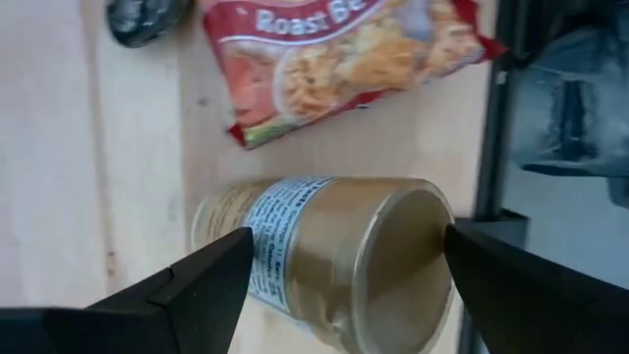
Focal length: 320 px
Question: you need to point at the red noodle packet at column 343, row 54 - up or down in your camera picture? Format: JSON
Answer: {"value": "up"}

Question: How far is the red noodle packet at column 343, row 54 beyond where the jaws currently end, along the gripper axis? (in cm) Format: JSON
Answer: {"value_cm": 5.9}

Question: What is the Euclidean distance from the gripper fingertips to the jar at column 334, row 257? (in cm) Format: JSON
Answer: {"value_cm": 2.3}

